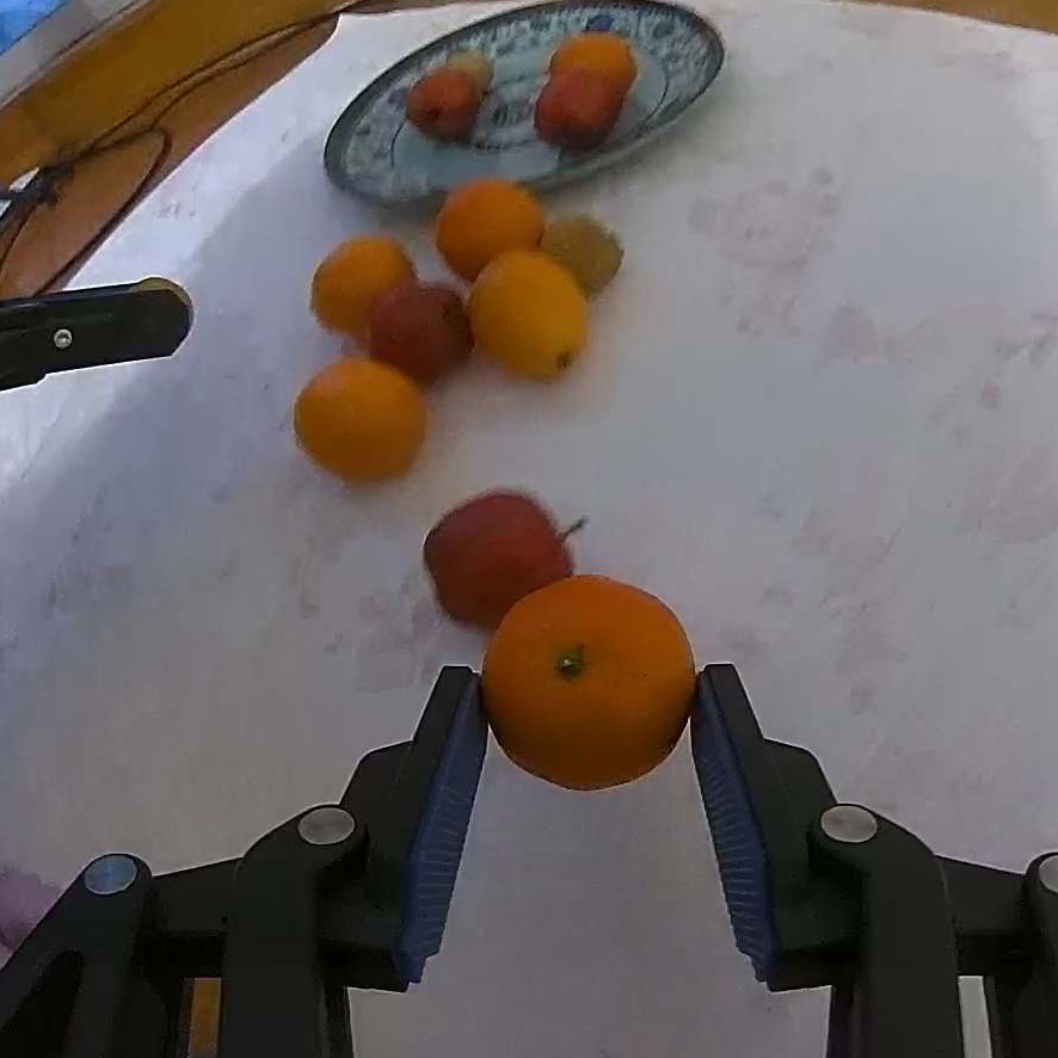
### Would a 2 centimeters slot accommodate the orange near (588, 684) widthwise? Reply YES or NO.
NO

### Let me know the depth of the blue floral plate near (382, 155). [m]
roughly 0.291 meters

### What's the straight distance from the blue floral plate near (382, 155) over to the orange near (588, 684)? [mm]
roughly 270 millimeters

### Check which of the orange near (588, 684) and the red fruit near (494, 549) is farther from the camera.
the red fruit

